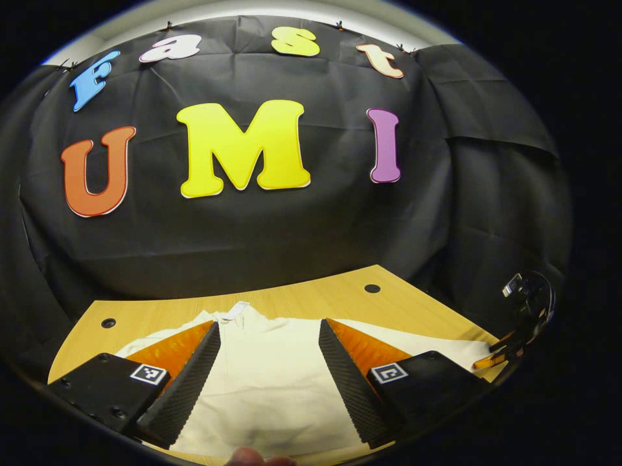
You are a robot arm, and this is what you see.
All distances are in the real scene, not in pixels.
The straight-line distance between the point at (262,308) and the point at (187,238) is 28.3 cm.
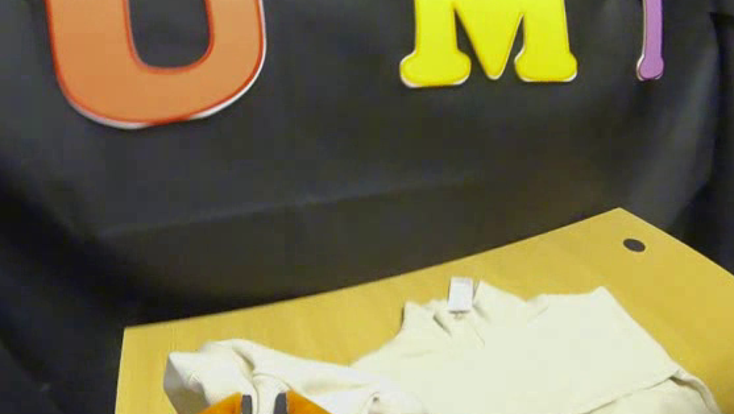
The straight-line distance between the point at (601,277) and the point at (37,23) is 90.6 cm.
